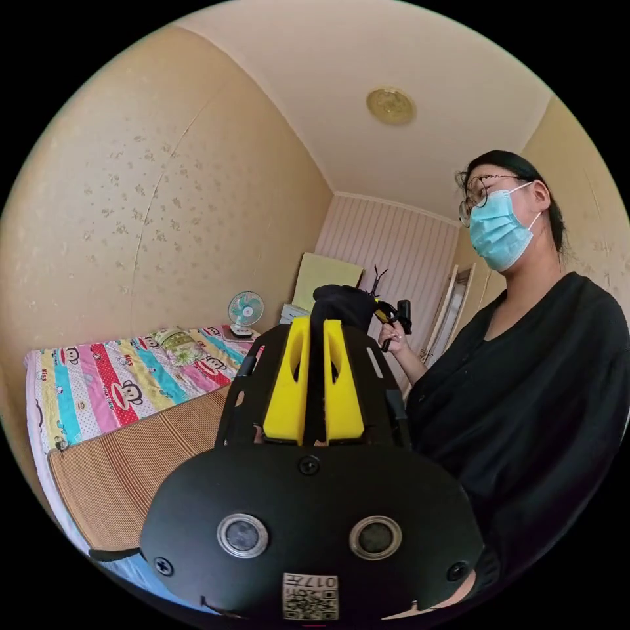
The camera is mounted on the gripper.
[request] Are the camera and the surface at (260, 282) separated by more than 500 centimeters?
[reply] no
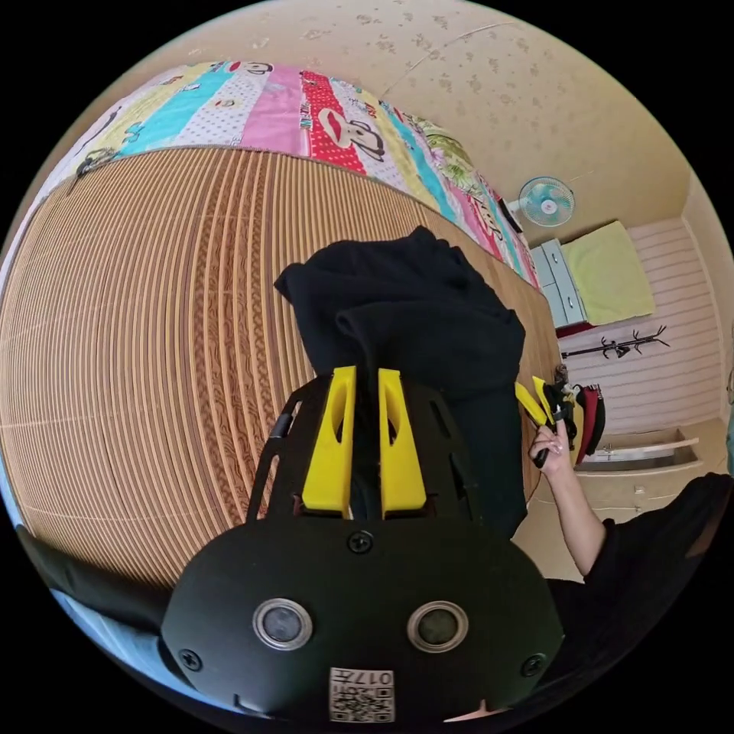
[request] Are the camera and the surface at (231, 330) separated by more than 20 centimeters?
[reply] no
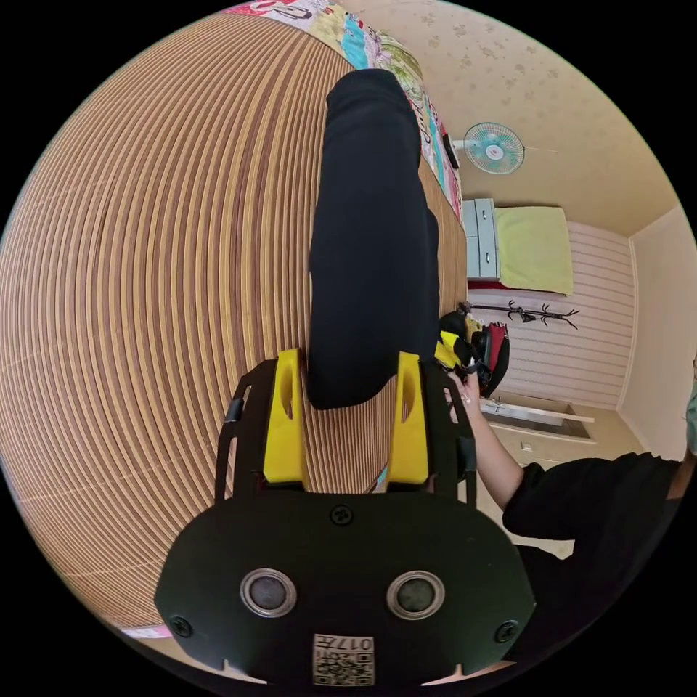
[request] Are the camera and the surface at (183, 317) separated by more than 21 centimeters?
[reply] no
